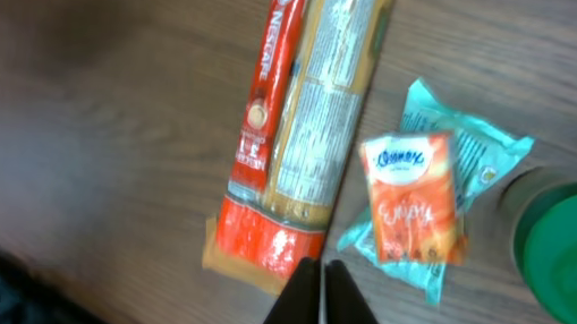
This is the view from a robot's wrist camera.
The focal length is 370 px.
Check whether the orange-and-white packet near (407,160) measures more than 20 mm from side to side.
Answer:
yes
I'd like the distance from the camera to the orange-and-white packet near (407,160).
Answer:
202 mm
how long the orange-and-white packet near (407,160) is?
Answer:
71 mm
